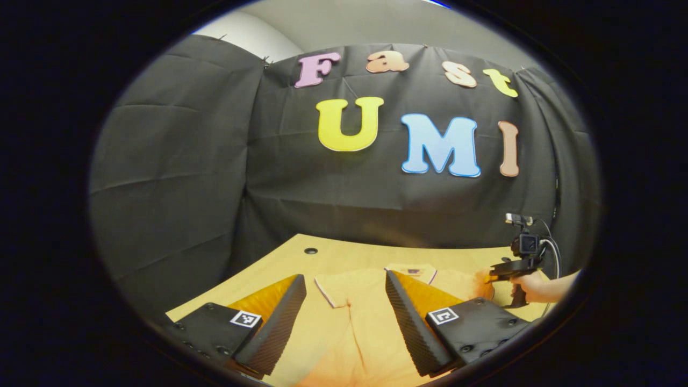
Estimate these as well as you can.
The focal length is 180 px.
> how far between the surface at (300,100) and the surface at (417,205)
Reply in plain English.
In the real scene, the surface at (300,100) and the surface at (417,205) are separated by 90.0 centimetres, point to point.
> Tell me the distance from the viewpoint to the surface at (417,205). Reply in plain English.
The z-distance from the camera to the surface at (417,205) is 75.6 centimetres.
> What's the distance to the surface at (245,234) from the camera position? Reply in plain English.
The surface at (245,234) has a depth from the camera of 104.4 centimetres.
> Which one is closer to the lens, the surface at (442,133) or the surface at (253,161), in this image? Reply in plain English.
Checking the surface at (442,133) against the surface at (253,161), the one with less depth is the surface at (442,133).
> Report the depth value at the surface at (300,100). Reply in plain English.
The camera sees the surface at (300,100) at a depth of 81.4 centimetres.
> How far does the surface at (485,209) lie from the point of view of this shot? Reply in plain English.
In this image, the depth of the surface at (485,209) is roughly 66.6 centimetres.
